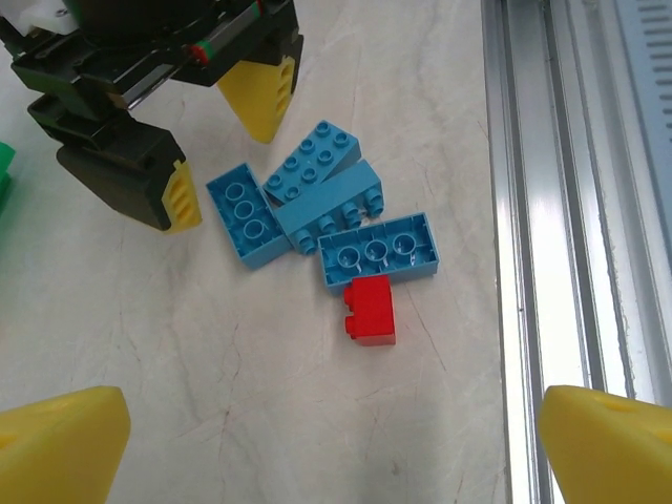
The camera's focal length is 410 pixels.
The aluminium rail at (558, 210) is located 0.214 m from the end effector's fingertips.
